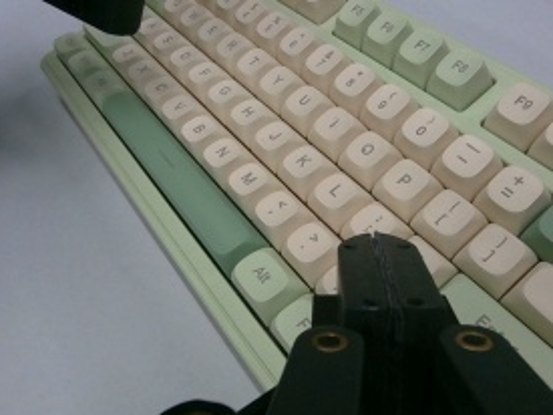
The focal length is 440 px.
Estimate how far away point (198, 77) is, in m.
0.20
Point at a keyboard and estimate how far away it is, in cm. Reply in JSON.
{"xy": [298, 125], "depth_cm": 17.3}
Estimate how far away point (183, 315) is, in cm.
16.9
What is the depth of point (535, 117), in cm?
14.1
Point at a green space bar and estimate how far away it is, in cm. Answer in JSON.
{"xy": [230, 238], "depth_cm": 15.0}
